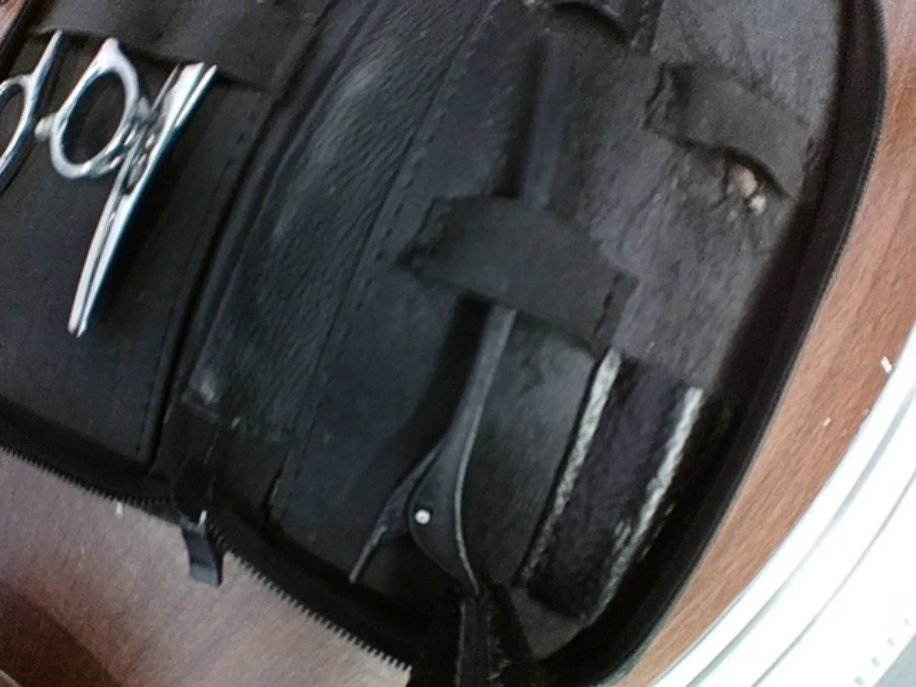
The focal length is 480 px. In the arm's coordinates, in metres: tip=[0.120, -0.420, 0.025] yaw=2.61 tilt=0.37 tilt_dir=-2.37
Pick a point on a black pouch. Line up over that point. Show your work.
Black pouch: pixel (468, 275)
Where the gripper would land: (473, 601)
Gap right in the image ≈ -0.002 m
Gap up in the image ≈ 0.067 m
Image right, in the arm's axes = (cos(yaw), sin(yaw)) = (cos(2.61), sin(2.61)) = (-0.862, 0.507)
Image up, in the arm's axes = (-sin(yaw), cos(yaw)) = (-0.507, -0.862)
Move = gap right × image right + gap up × image up = -0.002 × (-0.862, 0.507) + 0.067 × (-0.507, -0.862) = (-0.032, -0.059) m
Goal = tip + move = (0.120, -0.420) + (-0.032, -0.059) = (0.088, -0.479) m
Length of the move = √((-0.032)² + (-0.059)²) = 0.067 m
Lined up already (within 0.02 m)? 0.067 ≥ 0.02, so no
